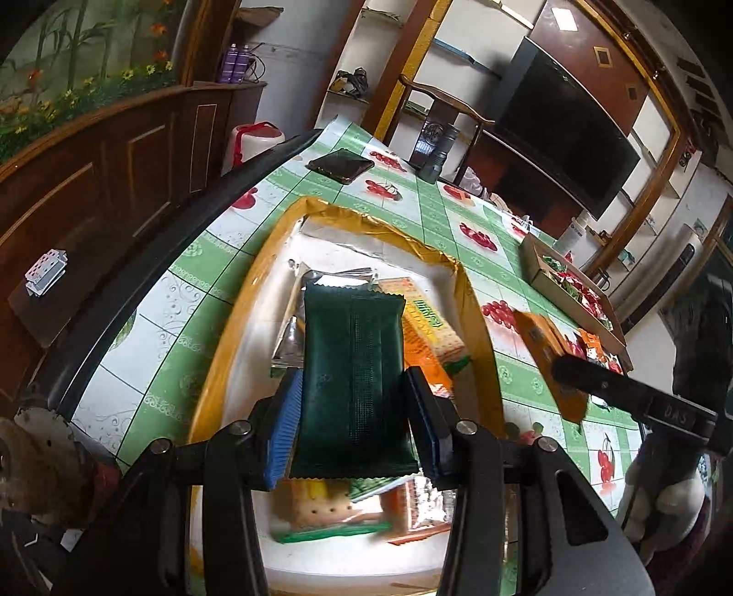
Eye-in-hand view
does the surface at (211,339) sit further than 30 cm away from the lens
nope
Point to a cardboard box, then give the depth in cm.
(536,262), 43.5 cm
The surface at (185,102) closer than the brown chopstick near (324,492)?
can't see any brown chopstick
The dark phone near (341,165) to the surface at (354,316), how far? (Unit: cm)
39.7
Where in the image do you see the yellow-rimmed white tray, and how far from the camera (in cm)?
(367,220), 27.5 cm
